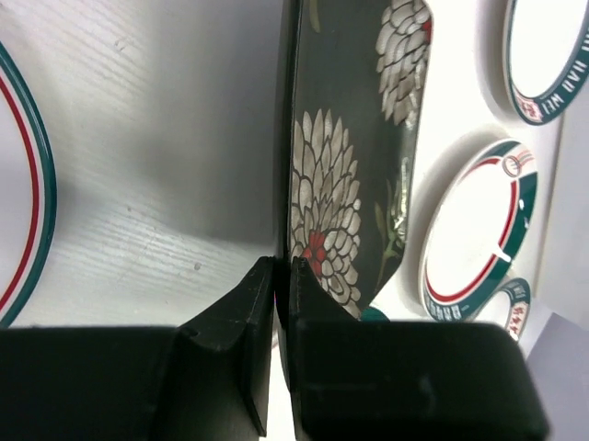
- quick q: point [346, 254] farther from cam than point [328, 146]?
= yes
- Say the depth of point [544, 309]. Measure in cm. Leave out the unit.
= 65.8
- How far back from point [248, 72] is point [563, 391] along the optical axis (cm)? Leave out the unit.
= 48.8
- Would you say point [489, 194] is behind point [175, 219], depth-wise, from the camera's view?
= yes
